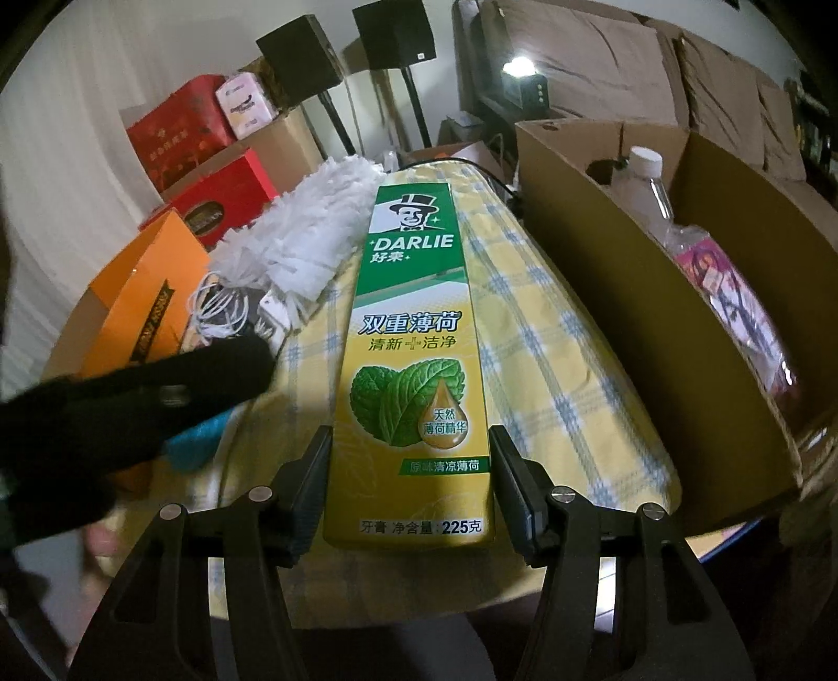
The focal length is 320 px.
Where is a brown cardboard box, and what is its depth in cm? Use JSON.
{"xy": [580, 230], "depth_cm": 18.9}
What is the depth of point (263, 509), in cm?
6.7
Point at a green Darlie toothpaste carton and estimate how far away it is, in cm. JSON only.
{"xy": [408, 474], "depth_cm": 10.0}
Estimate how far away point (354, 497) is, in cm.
9.6
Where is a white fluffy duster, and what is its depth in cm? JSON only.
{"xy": [295, 246], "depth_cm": 19.6}
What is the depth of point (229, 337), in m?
0.20
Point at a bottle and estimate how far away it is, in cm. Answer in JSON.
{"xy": [638, 190], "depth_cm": 19.4}
